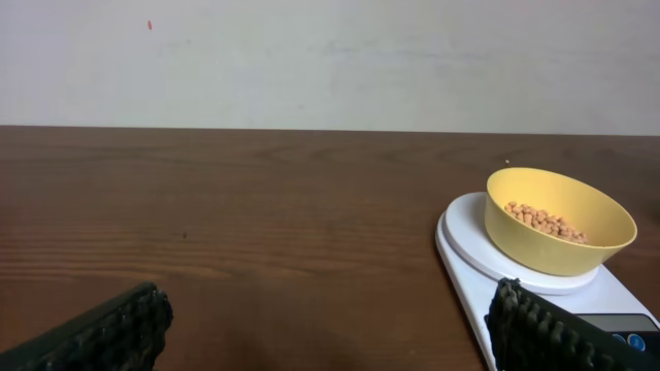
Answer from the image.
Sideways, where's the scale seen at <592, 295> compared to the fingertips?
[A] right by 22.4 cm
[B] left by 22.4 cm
A
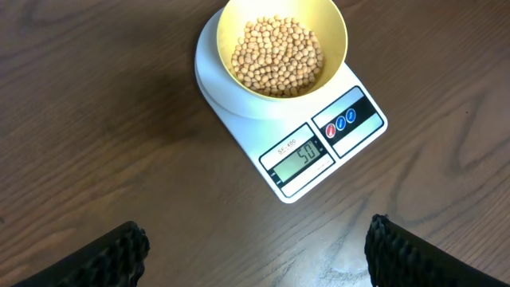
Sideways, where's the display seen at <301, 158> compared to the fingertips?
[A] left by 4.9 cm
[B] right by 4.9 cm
B
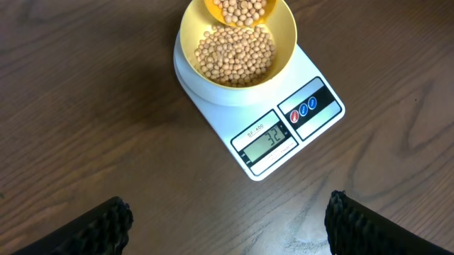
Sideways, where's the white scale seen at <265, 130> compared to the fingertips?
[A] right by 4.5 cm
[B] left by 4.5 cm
A
